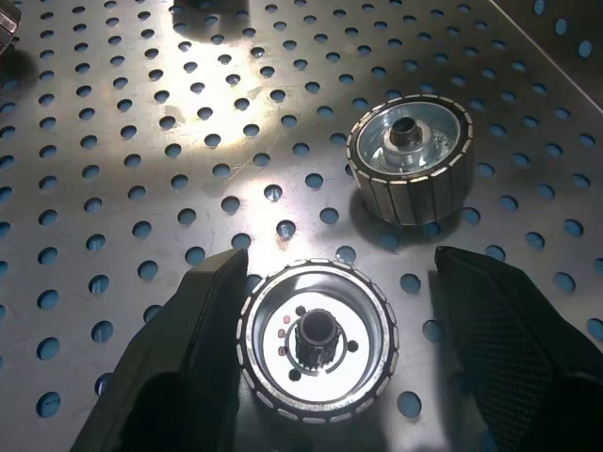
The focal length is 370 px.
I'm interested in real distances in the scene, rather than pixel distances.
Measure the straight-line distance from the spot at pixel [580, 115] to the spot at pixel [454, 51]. 58 millimeters
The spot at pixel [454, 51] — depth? 165 millimeters
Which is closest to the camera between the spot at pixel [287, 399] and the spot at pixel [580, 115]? the spot at pixel [287, 399]
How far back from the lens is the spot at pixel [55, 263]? 119 millimeters
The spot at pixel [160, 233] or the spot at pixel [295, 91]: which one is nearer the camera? the spot at pixel [160, 233]
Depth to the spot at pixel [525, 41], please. 166 millimeters
